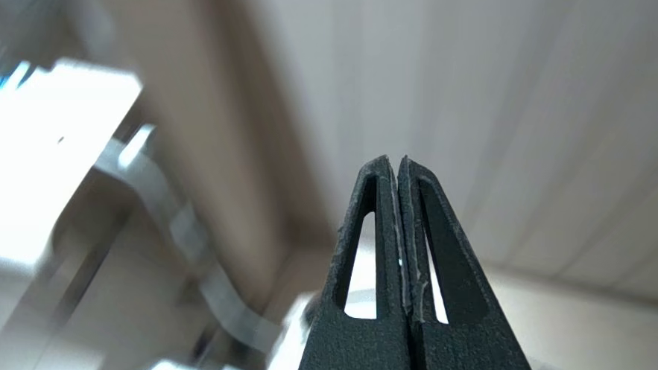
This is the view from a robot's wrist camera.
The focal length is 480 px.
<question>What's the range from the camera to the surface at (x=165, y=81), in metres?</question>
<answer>Approx. 0.637 metres</answer>
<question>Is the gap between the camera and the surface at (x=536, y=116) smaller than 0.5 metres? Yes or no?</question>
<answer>No</answer>
